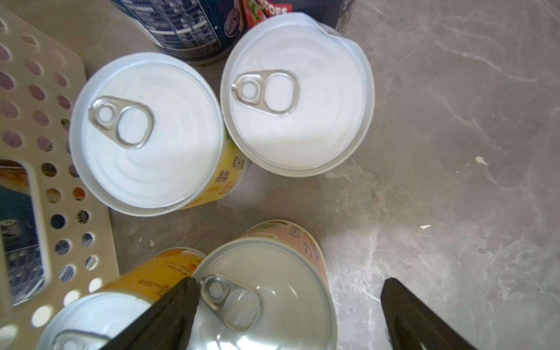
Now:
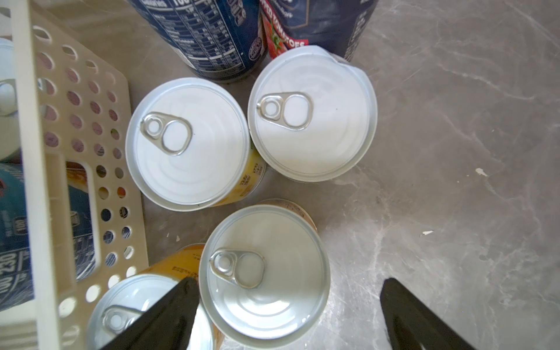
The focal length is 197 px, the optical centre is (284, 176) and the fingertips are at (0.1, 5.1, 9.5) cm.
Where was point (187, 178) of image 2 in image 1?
[149, 176]
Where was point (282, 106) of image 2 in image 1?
[262, 87]
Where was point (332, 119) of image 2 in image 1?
[321, 102]
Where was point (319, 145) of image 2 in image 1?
[307, 133]
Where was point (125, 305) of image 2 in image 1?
[81, 329]
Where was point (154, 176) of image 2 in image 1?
[109, 174]
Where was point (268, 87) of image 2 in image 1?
[245, 64]
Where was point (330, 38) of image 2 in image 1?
[318, 3]
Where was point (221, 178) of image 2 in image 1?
[191, 176]
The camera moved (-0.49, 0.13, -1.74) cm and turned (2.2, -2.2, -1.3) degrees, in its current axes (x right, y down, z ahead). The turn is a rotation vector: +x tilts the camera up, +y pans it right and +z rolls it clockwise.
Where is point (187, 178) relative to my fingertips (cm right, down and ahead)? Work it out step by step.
Match in image 1: (149, 176)
Lens distortion: small
With the camera's turn undone = (149, 176) rotated by (-2.2, 2.2, 1.3) degrees = (160, 181)
Parallax in x = 160 - 187 = -27 px
Pixels from centre = 160 - 284 = -124 px
Depth = (focal length * move right - pixels from centre * move ahead) / parallax = (197 * (-0.49) - (-124) * (-1.74)) / (-27) = (-96.53 - 215.76) / (-27) = -312.29 / (-27) = 11.6 cm
Right of the camera = (x - centre x) * depth / focal length = (187 - 284) * 11.6 / 197 = -5.7 cm
Down from the camera = (y - centre y) * depth / focal length = (178 - 176) * 11.6 / 197 = 0.1 cm
Offset = (right, down, depth) - fingertips = (-5.7, 0.1, 11.6) - (0.1, 5.1, 9.5) = (-5.8, -5.0, 2.1) cm
Between the fingers? no
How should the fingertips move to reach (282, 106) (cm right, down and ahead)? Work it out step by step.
Match in image 1: (262, 87)
Lens distortion: small
With the camera's turn undone = (262, 87) rotated by (-2.2, 2.2, 1.3) degrees = (272, 96)
Parallax in x = 272 - 282 = -10 px
Pixels from centre = 272 - 284 = -12 px
Depth = (focal length * move right - pixels from centre * move ahead) / parallax = (197 * (-0.49) - (-12) * (-1.74)) / (-10) = (-96.53 - 20.88) / (-10) = -117.41 / (-10) = 11.7 cm
Right of the camera ≈ -0.2 cm
Down from the camera ≈ -3.9 cm
Offset = (right, down, depth) - fingertips = (-0.2, -3.9, 11.7) - (0.1, 5.1, 9.5) = (-0.3, -9.0, 2.2) cm
Between the fingers? no
